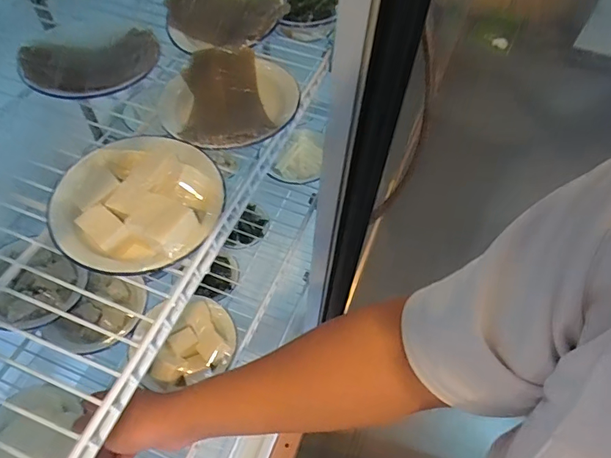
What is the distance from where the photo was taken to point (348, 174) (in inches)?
25.67

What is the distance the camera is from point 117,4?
552 mm

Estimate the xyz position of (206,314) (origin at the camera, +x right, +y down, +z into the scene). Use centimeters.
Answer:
(-12.9, 11.2, 57.8)

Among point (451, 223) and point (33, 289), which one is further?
point (451, 223)

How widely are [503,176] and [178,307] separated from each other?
805mm

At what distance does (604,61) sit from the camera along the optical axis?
236.3cm

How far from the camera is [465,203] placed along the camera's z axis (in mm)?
1079

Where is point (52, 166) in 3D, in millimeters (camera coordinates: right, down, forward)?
(-362, -90, 635)

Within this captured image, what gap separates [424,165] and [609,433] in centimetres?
82.8

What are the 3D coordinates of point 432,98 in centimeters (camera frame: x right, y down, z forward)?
(22.1, -22.8, 77.4)

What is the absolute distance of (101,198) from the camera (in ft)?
1.137

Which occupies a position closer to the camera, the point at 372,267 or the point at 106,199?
the point at 106,199

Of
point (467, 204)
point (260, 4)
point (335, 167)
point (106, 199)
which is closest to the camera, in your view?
point (106, 199)

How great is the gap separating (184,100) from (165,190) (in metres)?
0.125

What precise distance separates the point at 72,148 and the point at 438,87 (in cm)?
58.3

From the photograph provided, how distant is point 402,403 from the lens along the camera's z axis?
410 millimetres

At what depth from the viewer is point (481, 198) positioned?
1.068m

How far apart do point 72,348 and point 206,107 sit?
35.8cm

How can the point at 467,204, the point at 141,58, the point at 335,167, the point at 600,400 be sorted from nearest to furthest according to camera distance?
the point at 600,400 < the point at 141,58 < the point at 335,167 < the point at 467,204

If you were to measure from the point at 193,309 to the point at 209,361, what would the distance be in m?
0.071

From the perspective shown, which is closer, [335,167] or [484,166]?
[335,167]

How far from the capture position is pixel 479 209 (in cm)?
109.5

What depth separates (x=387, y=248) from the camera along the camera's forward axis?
1175mm
